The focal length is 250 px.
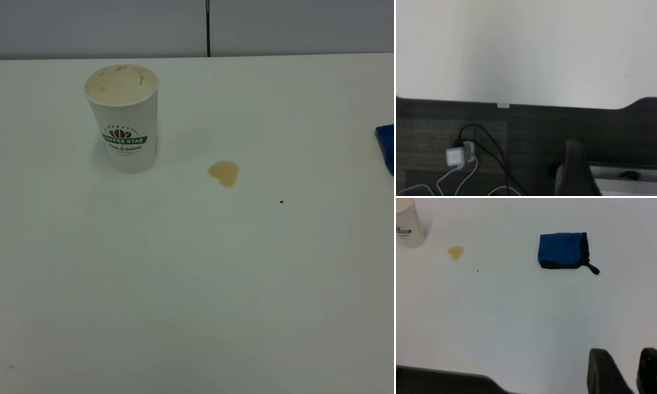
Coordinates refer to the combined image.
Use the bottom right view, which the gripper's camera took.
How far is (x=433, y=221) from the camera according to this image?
2.299 feet

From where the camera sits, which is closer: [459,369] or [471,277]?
[459,369]

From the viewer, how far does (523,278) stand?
0.59 m

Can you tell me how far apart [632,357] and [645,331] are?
6.7cm

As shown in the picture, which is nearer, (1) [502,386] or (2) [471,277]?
(1) [502,386]

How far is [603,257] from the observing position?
0.62 meters

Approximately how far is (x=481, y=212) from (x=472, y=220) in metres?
0.04

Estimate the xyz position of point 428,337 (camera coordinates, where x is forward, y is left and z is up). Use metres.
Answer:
(0.511, 0.195, -0.080)

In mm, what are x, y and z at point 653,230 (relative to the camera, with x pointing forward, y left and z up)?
(668, -346, 182)

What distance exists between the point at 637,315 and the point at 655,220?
0.32m

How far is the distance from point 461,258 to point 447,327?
190 mm

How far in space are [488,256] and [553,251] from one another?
0.16m

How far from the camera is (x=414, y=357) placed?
0.49 m

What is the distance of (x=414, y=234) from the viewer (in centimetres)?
61.7

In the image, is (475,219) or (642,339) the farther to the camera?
(475,219)

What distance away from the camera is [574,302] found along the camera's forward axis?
550 mm

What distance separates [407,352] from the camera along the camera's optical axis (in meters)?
0.49

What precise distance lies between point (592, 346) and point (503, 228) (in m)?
0.39

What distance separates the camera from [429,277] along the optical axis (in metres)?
0.59

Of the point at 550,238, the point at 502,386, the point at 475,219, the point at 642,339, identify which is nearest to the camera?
the point at 502,386

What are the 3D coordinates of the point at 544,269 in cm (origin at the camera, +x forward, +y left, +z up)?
(60.2, -5.0, 7.1)

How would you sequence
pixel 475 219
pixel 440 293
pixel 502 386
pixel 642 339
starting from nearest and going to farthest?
pixel 502 386 < pixel 642 339 < pixel 440 293 < pixel 475 219

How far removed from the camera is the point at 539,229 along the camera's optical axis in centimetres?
67.6
